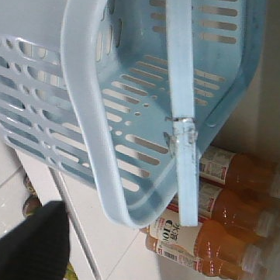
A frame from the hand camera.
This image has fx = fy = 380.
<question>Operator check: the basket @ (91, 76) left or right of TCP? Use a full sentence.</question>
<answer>From the hand's current position, the basket @ (91, 76) is to the left.</answer>
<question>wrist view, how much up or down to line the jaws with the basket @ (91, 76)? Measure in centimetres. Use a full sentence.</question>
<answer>To bring the jaws onto the basket @ (91, 76) vertically in the wrist view, the gripper should travel 2.2 cm up.</answer>
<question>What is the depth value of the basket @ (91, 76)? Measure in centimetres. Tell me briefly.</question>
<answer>The scene depth at the basket @ (91, 76) is 20.9 cm.</answer>
